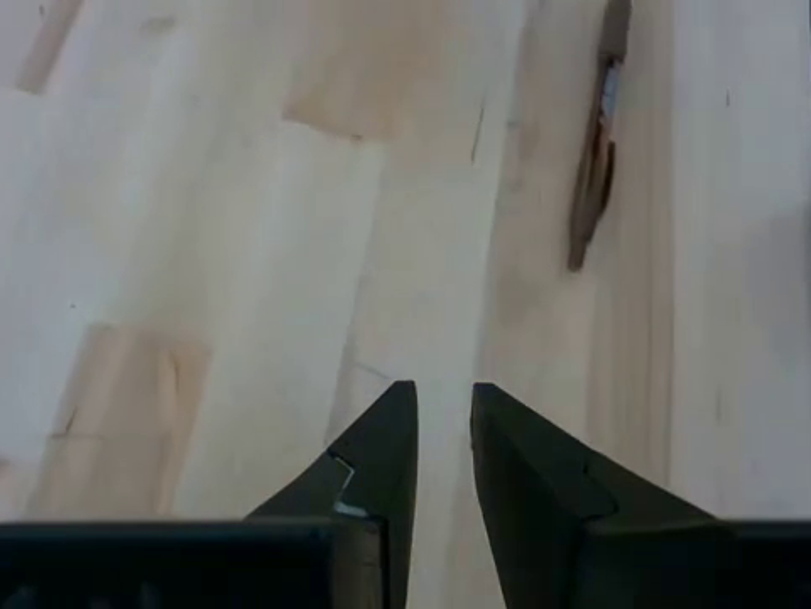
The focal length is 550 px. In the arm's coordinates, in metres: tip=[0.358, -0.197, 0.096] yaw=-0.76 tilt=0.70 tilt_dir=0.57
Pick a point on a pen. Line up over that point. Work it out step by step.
Pen: pixel (597, 153)
Spot straight below the gripper: (374, 445)
Offset right in the picture ≈ 0.094 m
Offset up in the picture ≈ 0.124 m
Picture right, in the arm's axes = (cos(yaw), sin(yaw)) = (cos(-0.76), sin(-0.76)) = (0.725, -0.689)
Picture up, in the arm's axes = (-sin(yaw), cos(yaw)) = (0.689, 0.725)
Move = offset right * picture right + offset up * picture up = 0.094 * (0.725, -0.689) + 0.124 * (0.689, 0.725) = (0.154, 0.025) m
Target = tip + move = (0.358, -0.197) + (0.154, 0.025) = (0.512, -0.172) m
Distance to move = sqrt(0.154^2 + 0.025^2) = 0.156 m
Lined up already (within 0.02 m)? 0.156 >= 0.02, so no
